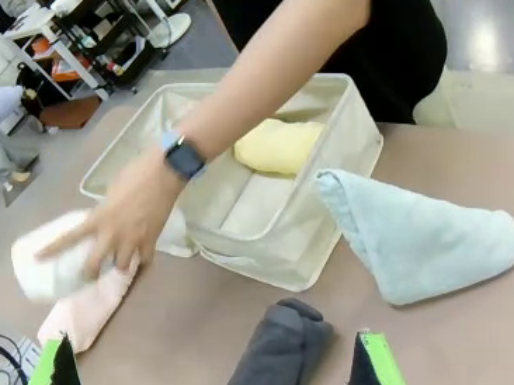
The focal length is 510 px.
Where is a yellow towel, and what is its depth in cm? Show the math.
Location: (277, 146)
Edge pixels: (276, 173), (280, 121)
Span in the image = √((280 − 276)² + (173 − 121)²) = 52 px
Physical span ≈ 8.1 cm
Depth = focal length × physical span / span in the image = 510 × 8.1 / 52 = 79.4 cm
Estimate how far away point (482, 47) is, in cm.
195.4
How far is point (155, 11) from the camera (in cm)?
333.8
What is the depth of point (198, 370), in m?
0.69
